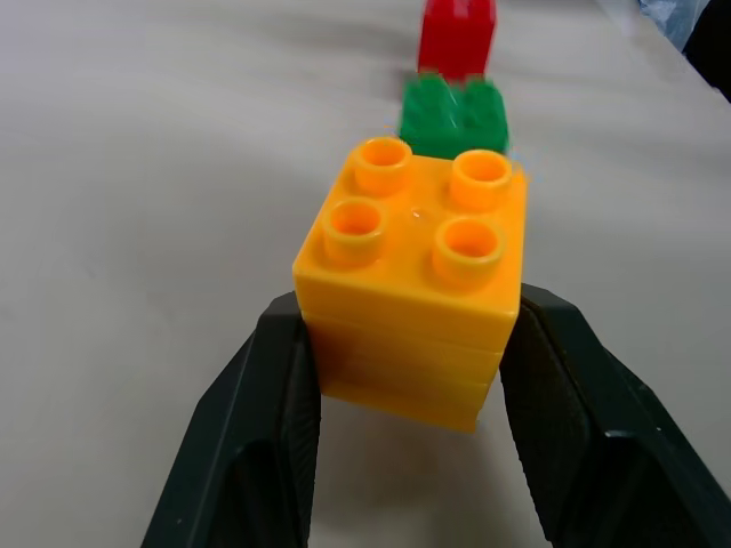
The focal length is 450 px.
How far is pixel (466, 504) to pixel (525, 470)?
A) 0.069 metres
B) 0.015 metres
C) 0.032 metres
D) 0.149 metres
B
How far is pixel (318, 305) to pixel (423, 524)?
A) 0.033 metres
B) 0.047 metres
B
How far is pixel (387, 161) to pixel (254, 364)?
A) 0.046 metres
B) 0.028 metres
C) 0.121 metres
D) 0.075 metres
A
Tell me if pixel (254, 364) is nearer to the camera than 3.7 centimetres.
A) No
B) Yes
A
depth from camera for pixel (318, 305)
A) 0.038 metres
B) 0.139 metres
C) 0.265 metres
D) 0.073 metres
D
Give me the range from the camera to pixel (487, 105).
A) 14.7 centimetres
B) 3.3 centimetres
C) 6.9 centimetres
A
